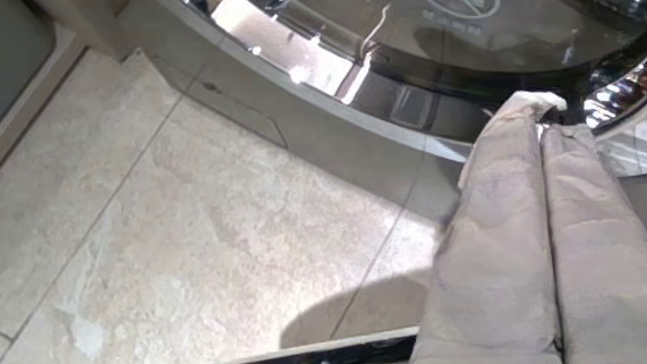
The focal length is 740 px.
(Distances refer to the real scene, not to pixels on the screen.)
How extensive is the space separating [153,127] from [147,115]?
0.02 meters

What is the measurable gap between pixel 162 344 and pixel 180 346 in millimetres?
23

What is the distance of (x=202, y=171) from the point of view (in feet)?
3.35

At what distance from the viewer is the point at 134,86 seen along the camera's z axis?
3.503 ft

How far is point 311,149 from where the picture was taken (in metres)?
0.92

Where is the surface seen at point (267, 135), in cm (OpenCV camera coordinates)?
(-6.8, -6.0, 97.9)

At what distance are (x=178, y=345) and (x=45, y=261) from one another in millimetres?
208

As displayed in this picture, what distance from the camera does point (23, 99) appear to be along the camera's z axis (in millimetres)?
1041

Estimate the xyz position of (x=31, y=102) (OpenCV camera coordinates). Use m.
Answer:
(-0.374, -0.104, 1.048)

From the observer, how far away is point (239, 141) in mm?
1022

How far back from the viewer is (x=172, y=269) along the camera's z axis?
38.95 inches

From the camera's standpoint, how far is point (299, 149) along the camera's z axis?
95.1 cm

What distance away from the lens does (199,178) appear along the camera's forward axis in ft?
3.34

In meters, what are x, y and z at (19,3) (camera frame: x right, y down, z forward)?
(-0.350, -0.210, 0.946)

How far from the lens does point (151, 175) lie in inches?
40.59
